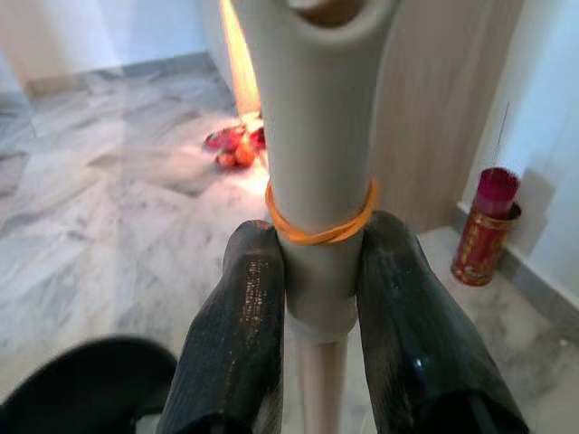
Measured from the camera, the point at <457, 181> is 102.4 centimetres away.
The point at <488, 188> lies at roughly 82.2 centimetres from the camera.
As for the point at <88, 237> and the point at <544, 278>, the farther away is the point at <88, 237>.
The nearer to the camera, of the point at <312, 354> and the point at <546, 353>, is the point at <312, 354>.
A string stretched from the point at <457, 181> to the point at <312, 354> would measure 102.9 centimetres.
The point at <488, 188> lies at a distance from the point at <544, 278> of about 27.6 centimetres.
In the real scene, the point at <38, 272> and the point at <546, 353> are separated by 138.2 centimetres, point to point.
